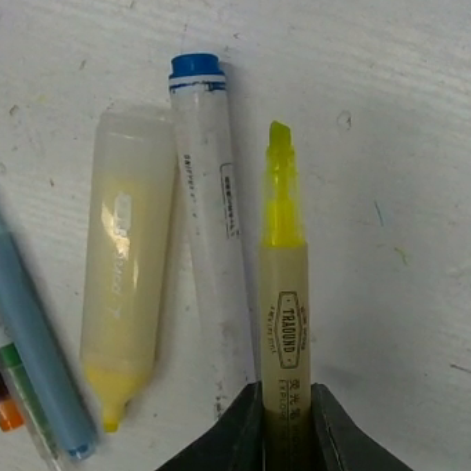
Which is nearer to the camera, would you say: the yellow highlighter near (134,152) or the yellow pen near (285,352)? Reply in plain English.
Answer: Comparing the yellow highlighter near (134,152) and the yellow pen near (285,352), the smaller distance from the camera belongs to the yellow pen.
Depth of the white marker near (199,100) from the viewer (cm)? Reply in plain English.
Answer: The range from the camera to the white marker near (199,100) is 14.5 centimetres.
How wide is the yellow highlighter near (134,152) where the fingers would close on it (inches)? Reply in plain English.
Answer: To grasp the yellow highlighter near (134,152), the gripper must open about 0.9 inches.
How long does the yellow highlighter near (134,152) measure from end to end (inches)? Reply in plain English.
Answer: The physical length of the yellow highlighter near (134,152) comes to roughly 4.1 inches.
